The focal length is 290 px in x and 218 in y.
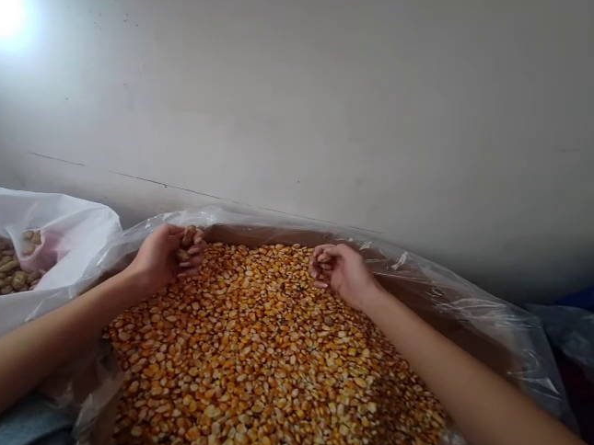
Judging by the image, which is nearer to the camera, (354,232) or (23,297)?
(23,297)

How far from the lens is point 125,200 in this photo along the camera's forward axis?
18.85 inches

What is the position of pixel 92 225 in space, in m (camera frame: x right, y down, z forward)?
(-0.341, 0.009, 0.431)

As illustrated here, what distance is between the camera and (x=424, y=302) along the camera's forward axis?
0.462 meters

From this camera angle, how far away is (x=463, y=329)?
0.419 meters

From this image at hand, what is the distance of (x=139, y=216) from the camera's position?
49.7 cm

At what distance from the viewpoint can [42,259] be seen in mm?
439

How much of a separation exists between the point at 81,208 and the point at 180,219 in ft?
0.720

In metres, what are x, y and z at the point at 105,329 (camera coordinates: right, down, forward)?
(-0.208, 0.157, 0.290)

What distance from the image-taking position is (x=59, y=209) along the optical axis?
16.99 inches

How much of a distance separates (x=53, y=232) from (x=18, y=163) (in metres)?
0.185

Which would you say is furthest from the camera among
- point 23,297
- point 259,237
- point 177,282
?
point 259,237

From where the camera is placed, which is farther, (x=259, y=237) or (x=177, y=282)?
(x=259, y=237)

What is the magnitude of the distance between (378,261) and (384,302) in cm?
12.0

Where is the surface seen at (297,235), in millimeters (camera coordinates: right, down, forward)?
(-2, 26, 453)

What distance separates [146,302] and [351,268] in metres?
0.243

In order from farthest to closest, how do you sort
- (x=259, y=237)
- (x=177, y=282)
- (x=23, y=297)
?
1. (x=259, y=237)
2. (x=177, y=282)
3. (x=23, y=297)

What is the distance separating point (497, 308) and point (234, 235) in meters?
0.343

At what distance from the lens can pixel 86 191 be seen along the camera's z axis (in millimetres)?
463

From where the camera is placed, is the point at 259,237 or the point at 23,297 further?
the point at 259,237

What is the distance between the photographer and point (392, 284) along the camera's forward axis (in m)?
0.477

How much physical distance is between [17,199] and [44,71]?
25.7cm

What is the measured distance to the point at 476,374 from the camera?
0.890 ft
